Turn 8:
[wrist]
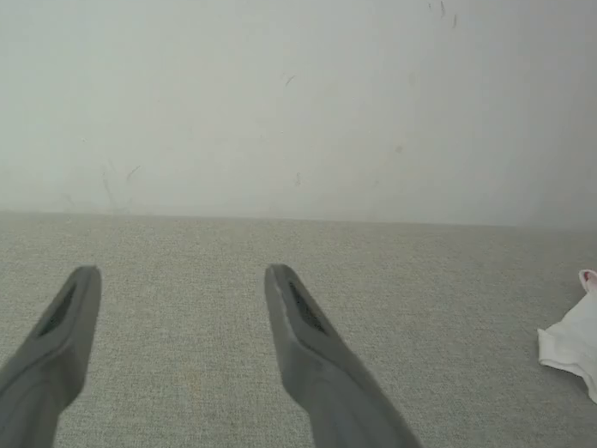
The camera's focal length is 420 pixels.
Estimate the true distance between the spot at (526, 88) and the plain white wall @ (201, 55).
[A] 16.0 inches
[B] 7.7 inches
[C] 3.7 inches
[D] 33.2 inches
A
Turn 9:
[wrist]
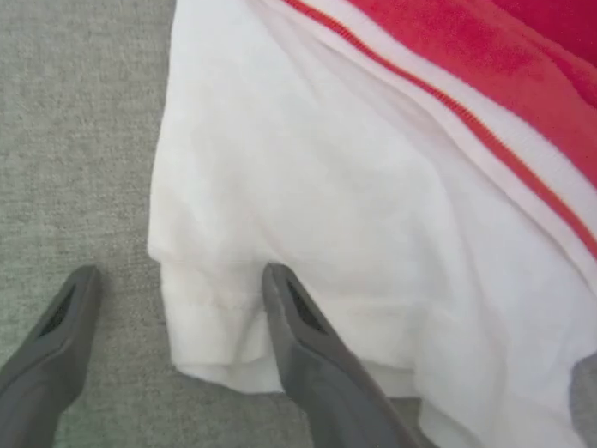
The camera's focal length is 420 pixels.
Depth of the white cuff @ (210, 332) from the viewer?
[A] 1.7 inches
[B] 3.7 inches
B
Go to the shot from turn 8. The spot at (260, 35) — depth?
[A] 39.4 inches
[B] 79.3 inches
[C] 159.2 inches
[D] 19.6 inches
D
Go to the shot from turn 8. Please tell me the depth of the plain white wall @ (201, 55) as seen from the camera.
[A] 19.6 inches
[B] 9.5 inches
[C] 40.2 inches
A
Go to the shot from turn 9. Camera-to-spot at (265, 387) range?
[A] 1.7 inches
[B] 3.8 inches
B
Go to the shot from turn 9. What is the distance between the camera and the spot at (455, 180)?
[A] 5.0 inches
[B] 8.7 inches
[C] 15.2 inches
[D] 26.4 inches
A
